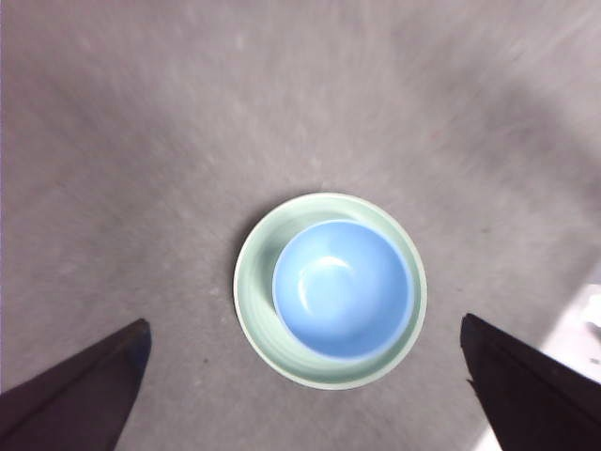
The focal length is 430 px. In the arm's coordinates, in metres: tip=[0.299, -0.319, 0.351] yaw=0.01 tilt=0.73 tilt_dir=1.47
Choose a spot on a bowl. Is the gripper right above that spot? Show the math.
Bowl: at (343, 287)
Where the gripper would land: (278, 372)
Offset right in the picture ≈ 0.069 m
Offset up in the picture ≈ 0.087 m
Picture right, in the arm's axes = (cos(yaw), sin(yaw)) = (cos(0.01), sin(0.01)) = (1.000, 0.010)
Picture up, in the arm's axes = (-sin(yaw), cos(yaw)) = (-0.010, 1.000)
Move = offset right × picture right + offset up × picture up = 0.069 × (1.000, 0.010) + 0.087 × (-0.010, 1.000) = (0.068, 0.088) m
Goal = tip + move = (0.299, -0.319) + (0.068, 0.088) = (0.367, -0.231) m
Length of the move = √(0.068² + 0.088²) = 0.111 m
Lined up (within 0.02 m)? 0.111 ≥ 0.02, so no
